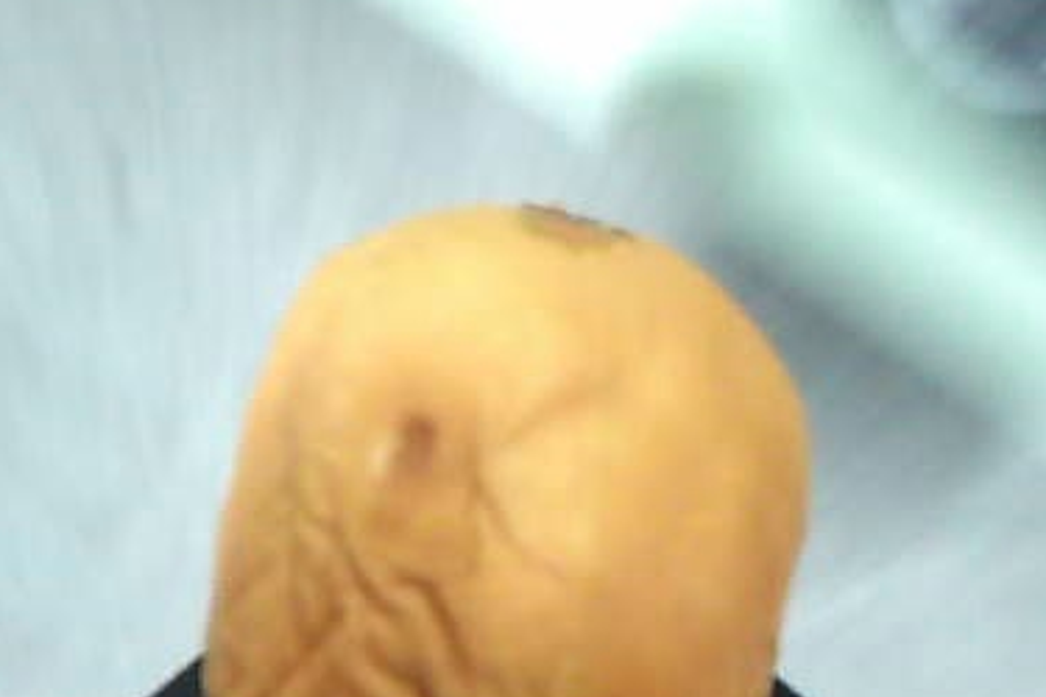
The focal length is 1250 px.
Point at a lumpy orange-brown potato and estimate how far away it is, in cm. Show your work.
Pixel: (517, 514)
Edges: (215, 608), (772, 671)
Apparent size = sqrt((772 - 215)^2 + (671 - 608)^2) = 561 px
True size ≈ 4.2 cm
Depth = focal length * true size / apparent size = 1250 * 4.2 / 561 = 9.4 cm
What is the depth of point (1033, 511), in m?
0.206
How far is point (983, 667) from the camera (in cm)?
21.4
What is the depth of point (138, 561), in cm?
24.6
